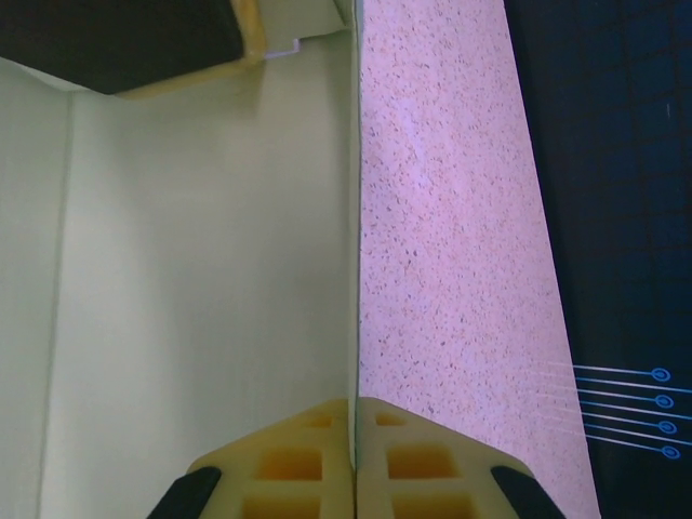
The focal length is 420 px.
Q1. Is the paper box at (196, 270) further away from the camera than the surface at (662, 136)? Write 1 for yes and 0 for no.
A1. 0

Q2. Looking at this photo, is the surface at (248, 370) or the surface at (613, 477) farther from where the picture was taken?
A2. the surface at (613, 477)

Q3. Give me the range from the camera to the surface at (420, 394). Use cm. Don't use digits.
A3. twenty-eight centimetres

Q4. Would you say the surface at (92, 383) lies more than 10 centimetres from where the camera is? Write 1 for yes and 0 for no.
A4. 1

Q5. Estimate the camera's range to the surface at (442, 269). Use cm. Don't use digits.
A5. thirty-one centimetres

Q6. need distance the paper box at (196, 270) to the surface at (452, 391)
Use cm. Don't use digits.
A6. twenty-three centimetres

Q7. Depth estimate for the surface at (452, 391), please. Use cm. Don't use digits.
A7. thirty-one centimetres

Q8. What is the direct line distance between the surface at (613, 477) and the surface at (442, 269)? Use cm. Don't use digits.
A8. forty-nine centimetres

